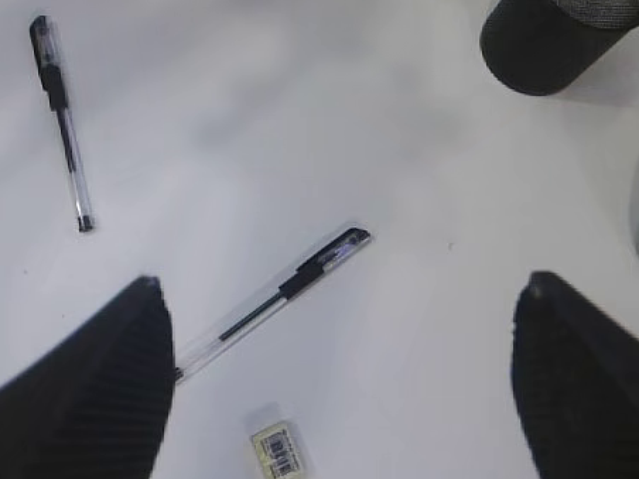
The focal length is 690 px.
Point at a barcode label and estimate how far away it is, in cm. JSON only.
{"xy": [277, 455], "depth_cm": 40.0}
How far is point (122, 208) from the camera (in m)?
0.447
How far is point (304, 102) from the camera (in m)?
0.488
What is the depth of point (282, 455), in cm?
40.0
